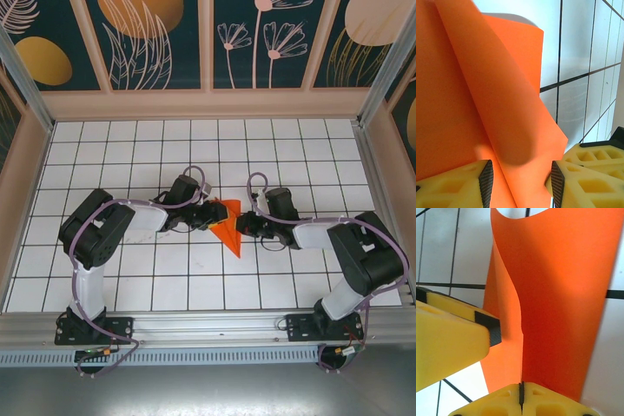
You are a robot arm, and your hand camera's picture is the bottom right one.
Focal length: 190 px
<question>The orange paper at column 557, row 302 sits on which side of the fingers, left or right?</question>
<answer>Pretty sure it's right.</answer>
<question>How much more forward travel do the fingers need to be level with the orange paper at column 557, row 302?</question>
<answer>Close to 3.5 cm.</answer>
